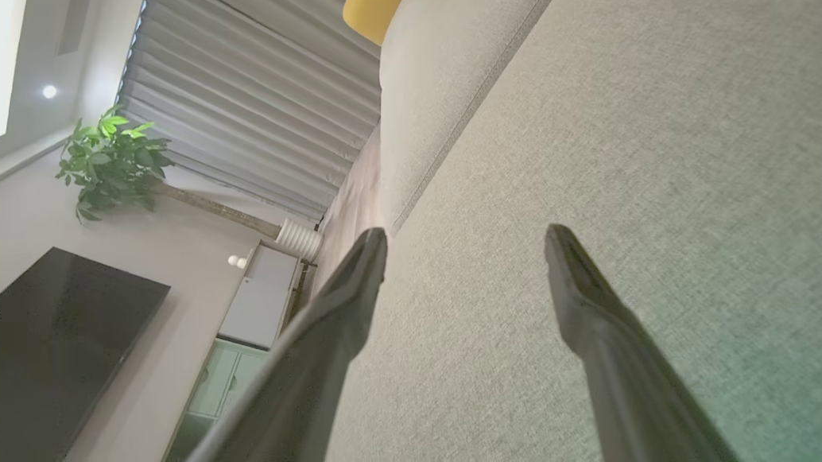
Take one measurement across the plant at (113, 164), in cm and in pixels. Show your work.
True size ≈ 68.2 cm
Endpoints: (103, 114), (121, 204)
Size in the image = √((121 - 103)² + (204 - 114)²) = 92 px
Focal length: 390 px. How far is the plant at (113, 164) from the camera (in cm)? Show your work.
Distance = focal length · true size / size in the image = 390 · 68.2 / 92 = 289.1 cm
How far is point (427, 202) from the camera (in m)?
0.40
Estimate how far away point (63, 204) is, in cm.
265.5
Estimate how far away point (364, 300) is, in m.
0.09
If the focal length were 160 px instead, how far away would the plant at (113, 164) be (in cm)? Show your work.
Distance = focal length · true size / size in the image = 160 · 68.2 / 92 = 118.6 cm
